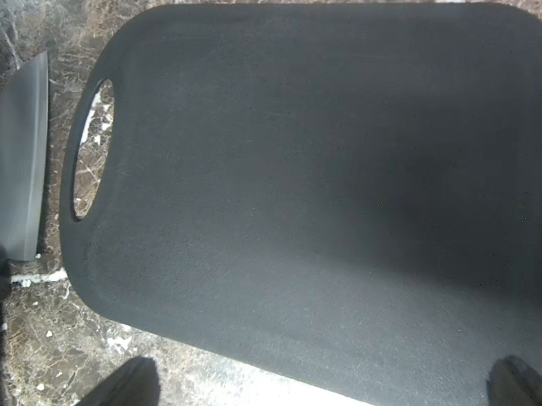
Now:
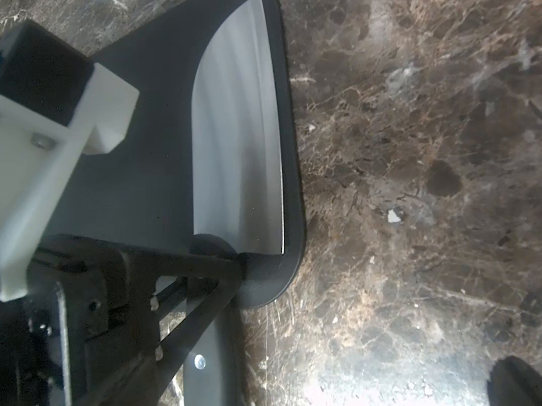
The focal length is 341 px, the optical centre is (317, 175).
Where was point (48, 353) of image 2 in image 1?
out of view
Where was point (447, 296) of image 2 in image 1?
out of view
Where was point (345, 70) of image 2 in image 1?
out of view
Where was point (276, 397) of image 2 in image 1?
out of view
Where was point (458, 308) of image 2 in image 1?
out of view
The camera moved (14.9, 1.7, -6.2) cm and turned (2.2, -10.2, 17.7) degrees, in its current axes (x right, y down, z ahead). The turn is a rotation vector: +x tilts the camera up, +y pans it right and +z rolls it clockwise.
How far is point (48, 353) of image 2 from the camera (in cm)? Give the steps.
Same point in image 1: out of view, so can't triangulate
Depth by eye ≈ 11.2 cm
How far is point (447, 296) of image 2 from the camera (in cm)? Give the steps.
Same point in image 1: out of view, so can't triangulate
Depth by eye ≈ 15.5 cm
